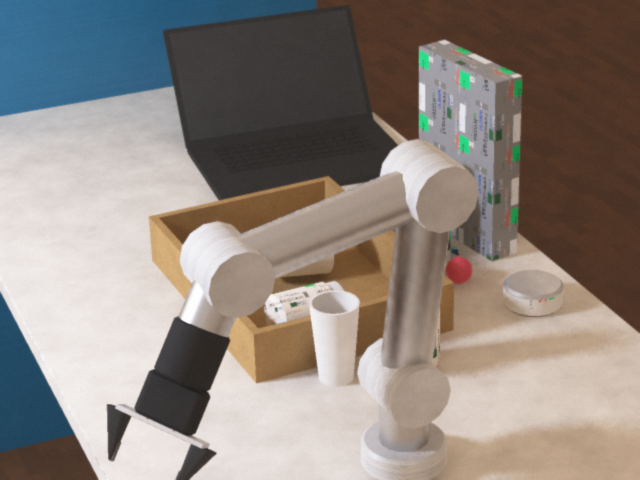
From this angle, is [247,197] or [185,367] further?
[247,197]

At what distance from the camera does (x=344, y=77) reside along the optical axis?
9.697 feet

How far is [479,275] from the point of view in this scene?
96.10 inches

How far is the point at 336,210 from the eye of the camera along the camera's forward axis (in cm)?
183.2

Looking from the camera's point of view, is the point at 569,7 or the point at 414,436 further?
the point at 569,7

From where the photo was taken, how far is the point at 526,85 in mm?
5043

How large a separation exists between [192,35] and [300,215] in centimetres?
112.8

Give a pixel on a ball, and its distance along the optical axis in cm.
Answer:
(459, 270), 239.5 cm

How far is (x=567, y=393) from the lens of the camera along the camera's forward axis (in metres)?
2.146

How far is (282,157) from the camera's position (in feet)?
9.224

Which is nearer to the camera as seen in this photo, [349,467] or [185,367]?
[185,367]

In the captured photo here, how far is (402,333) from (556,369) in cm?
37.1

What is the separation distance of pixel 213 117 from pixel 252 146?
0.299 ft

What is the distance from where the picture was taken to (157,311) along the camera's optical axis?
7.778 feet

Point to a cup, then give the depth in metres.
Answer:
[335,335], 2.133 metres

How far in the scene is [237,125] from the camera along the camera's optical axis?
2.893 metres

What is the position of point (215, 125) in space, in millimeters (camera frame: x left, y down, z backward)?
(183, -200, -2883)

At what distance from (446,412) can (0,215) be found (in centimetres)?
91.6

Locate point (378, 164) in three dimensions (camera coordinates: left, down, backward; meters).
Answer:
(-0.099, -0.127, -2.777)
